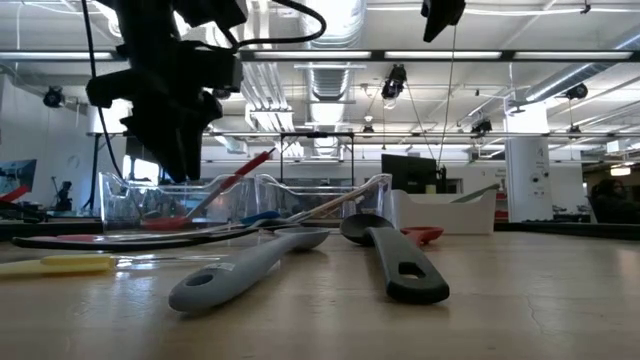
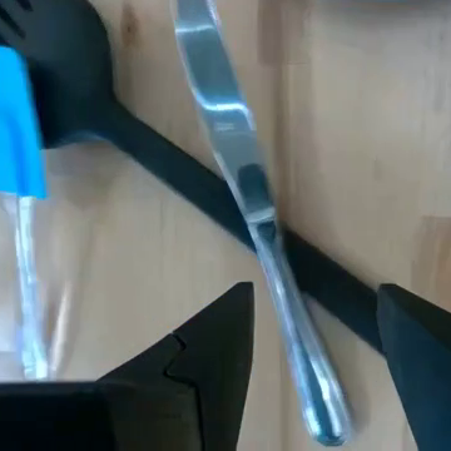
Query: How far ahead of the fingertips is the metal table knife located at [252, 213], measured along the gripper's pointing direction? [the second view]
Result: 6.5 centimetres
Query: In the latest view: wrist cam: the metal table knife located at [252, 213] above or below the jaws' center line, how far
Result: up 0.3 centimetres
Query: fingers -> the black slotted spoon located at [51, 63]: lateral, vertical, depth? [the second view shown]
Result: left 10.4 centimetres, up 6.3 centimetres, forward 8.1 centimetres
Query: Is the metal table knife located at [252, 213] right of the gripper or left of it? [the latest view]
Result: left
